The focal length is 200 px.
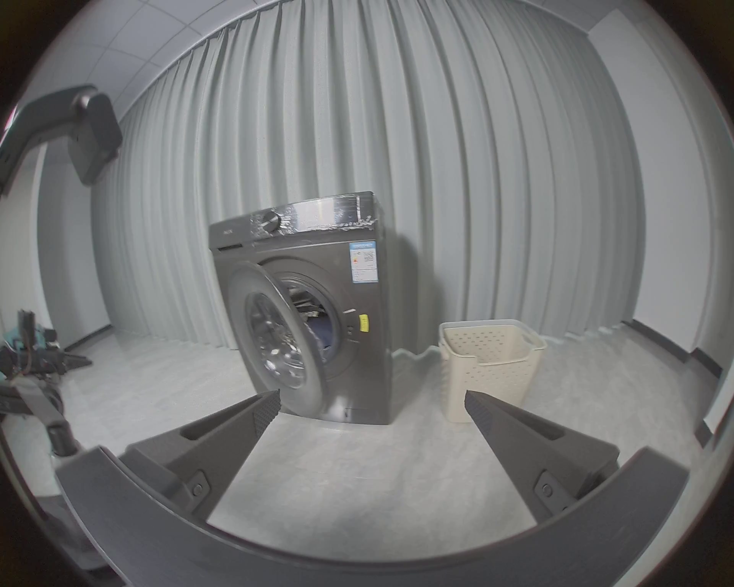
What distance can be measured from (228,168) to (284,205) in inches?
38.84

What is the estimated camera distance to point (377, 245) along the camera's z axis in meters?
0.514

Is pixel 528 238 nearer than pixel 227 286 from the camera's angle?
No

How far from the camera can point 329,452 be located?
61.4cm

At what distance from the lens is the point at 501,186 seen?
870mm

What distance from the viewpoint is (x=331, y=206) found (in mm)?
495

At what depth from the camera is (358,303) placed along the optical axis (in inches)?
22.27

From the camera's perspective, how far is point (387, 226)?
3.391ft

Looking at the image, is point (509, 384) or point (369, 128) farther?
point (369, 128)

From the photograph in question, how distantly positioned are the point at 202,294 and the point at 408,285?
59.25 inches

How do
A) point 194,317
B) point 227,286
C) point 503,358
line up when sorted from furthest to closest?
point 194,317 → point 503,358 → point 227,286

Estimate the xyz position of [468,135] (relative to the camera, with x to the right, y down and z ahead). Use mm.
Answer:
(525, -819, 796)

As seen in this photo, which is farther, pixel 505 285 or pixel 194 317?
pixel 194 317

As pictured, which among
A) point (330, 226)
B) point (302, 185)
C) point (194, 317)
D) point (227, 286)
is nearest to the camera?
point (330, 226)

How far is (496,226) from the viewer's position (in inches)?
36.37

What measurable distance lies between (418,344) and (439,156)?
1.058 metres

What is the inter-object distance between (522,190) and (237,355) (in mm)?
2138

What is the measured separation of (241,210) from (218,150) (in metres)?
0.497

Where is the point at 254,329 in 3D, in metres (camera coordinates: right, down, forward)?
(-0.393, 0.126, 0.630)

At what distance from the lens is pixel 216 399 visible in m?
0.851

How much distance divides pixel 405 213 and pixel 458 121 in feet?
1.944

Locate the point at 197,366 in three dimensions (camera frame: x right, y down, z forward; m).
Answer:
(-1.250, 0.540, 1.135)

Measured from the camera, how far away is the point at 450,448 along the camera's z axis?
1.899 feet
